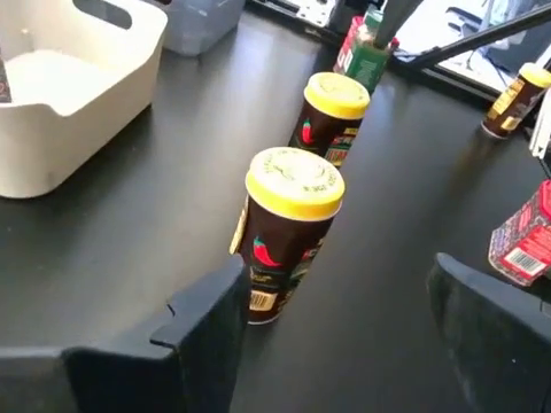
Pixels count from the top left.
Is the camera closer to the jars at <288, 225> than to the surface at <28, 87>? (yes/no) Yes.
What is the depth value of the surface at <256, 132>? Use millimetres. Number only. 394
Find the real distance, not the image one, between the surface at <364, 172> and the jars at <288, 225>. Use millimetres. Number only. 246
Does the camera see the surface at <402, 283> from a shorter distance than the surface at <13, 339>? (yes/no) No.
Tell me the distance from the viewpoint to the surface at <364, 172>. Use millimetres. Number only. 397
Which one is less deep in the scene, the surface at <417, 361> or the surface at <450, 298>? surface at <450, 298>
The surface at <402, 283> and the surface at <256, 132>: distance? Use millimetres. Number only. 211
